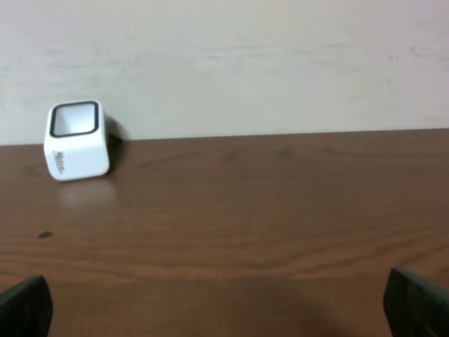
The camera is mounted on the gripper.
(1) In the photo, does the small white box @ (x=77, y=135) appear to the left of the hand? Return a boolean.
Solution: true
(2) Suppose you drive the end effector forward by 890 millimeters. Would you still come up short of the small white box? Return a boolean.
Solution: false
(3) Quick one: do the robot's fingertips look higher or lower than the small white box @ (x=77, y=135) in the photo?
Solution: lower
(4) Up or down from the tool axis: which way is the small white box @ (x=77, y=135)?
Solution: down
